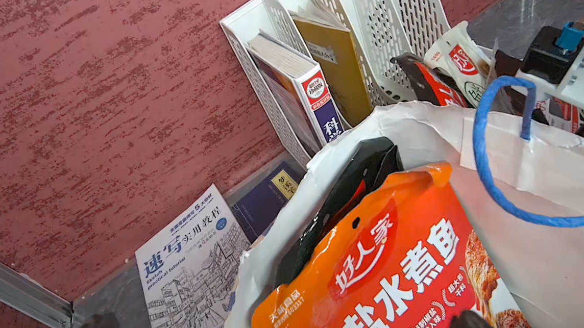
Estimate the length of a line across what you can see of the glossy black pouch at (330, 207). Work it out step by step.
Actual size ≈ 12.4 cm
Opposite edges: (285, 253), (394, 144)
Size in the image = √((394 − 285)² + (253 − 144)²) = 154 px
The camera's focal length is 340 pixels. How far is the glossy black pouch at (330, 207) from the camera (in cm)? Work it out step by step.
Depth = focal length × actual size / size in the image = 340 × 12.4 / 154 = 27.4 cm
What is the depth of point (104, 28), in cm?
49.3
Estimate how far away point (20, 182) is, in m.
0.538
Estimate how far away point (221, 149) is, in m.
0.669
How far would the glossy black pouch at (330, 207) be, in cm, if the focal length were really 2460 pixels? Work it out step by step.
Depth = focal length × actual size / size in the image = 2460 × 12.4 / 154 = 198.1 cm
